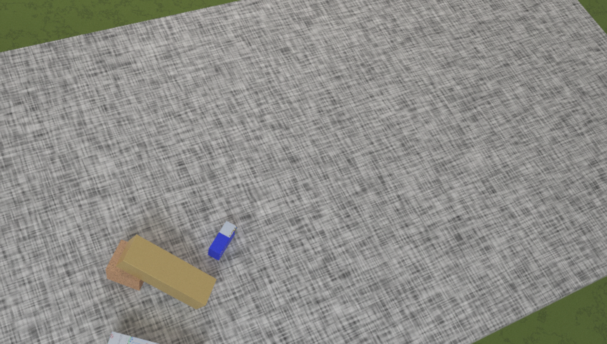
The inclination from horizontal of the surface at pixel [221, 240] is 0°.
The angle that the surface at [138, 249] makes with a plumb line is 68°.
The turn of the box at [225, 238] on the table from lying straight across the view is 64°.
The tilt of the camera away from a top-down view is 33°.
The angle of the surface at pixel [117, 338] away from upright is 90°.
